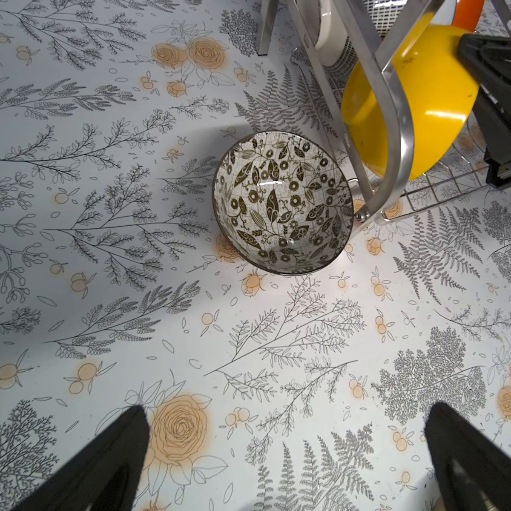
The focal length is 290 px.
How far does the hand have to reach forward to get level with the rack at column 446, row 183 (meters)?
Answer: 0.308 m from the fingertips.
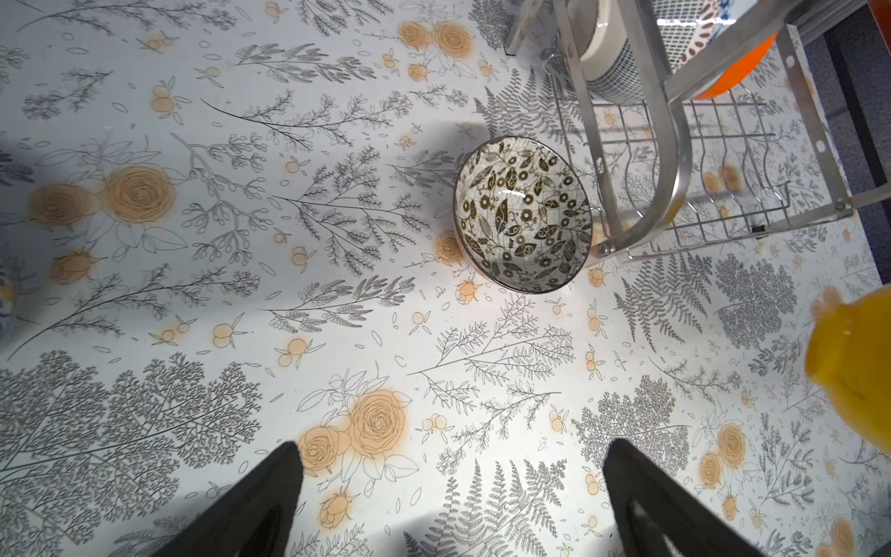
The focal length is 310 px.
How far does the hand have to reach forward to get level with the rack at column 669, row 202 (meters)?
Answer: 0.122 m from the fingertips.
